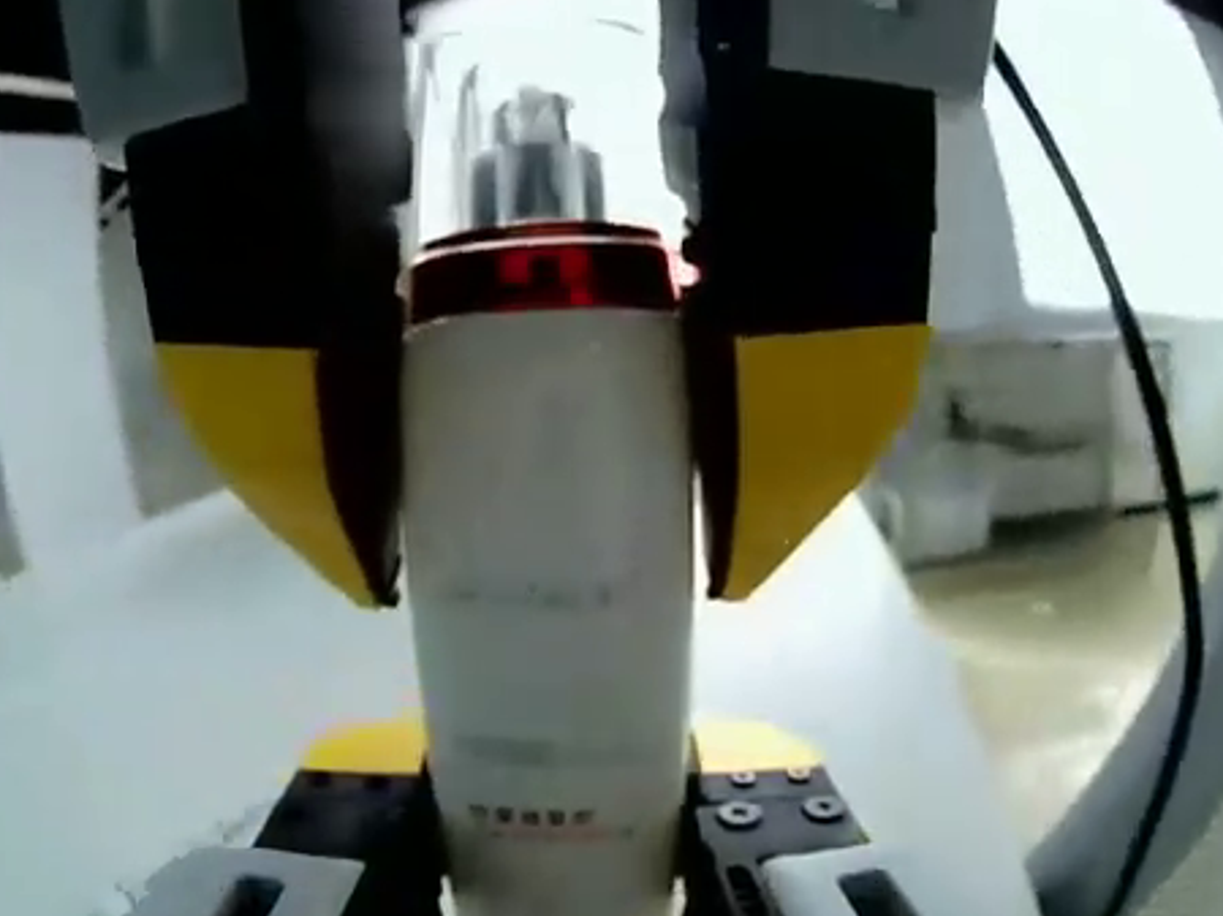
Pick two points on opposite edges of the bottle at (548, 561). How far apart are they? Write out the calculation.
Physical size ≈ 3.5 cm
Edge pixels: (402, 559), (693, 563)
Size in pixels = √((693 − 402)² + (563 − 559)²) = 291 px
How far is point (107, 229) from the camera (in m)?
2.367
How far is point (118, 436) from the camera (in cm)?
216.0
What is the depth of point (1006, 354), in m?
1.446
